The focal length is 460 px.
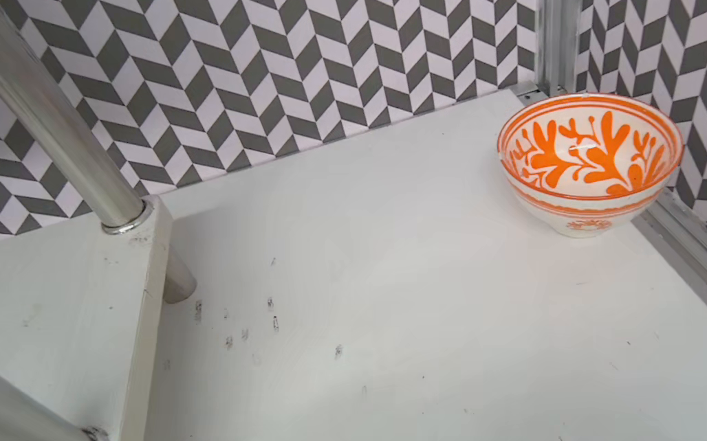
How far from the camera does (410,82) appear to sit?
0.483 meters

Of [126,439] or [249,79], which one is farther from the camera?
[249,79]

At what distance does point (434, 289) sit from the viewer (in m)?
0.306

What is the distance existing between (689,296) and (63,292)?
0.369 meters

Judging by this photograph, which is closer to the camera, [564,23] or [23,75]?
[23,75]

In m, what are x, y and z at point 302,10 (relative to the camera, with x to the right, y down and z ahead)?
(-0.038, -0.171, 0.430)

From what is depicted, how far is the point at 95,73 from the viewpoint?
434 mm

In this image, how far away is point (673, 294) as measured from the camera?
257mm

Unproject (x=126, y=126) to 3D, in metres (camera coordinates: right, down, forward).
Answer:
(-0.197, -0.077, 0.461)

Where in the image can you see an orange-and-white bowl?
[588,163]

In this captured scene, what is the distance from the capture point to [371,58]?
1.521 feet

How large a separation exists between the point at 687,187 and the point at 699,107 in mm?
64

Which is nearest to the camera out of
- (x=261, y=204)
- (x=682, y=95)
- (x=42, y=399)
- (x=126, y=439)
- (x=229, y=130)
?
(x=126, y=439)

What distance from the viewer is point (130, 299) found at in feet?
0.880

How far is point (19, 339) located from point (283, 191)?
21.1 centimetres

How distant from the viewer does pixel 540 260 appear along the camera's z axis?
11.85 inches

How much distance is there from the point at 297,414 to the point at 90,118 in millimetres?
326

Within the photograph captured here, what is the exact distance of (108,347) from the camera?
0.802ft
